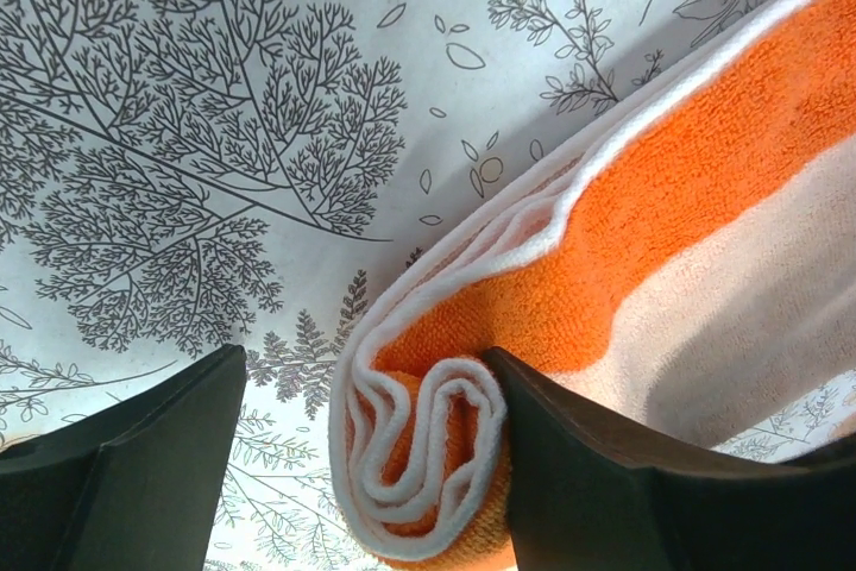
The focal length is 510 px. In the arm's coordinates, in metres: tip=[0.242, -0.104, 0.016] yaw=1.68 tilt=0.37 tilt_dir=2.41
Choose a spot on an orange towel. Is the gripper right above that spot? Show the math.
Orange towel: at (660, 268)
Where the gripper would land: (361, 357)
Error right in the picture ≈ 0.095 m
Error up in the picture ≈ 0.016 m
Picture right, in the arm's axes = (cos(yaw), sin(yaw)) = (cos(1.68), sin(1.68)) = (-0.109, 0.994)
Picture up, in the arm's axes = (-sin(yaw), cos(yaw)) = (-0.994, -0.109)
Move = error right * picture right + error up * picture up = 0.095 * (-0.109, 0.994) + 0.016 * (-0.994, -0.109) = (-0.026, 0.093) m
Goal = tip + move = (0.242, -0.104) + (-0.026, 0.093) = (0.216, -0.011) m
Distance to move = sqrt((-0.026)^2 + 0.093^2) = 0.097 m
Lined up (within 0.02 m)? 0.097 >= 0.02, so no
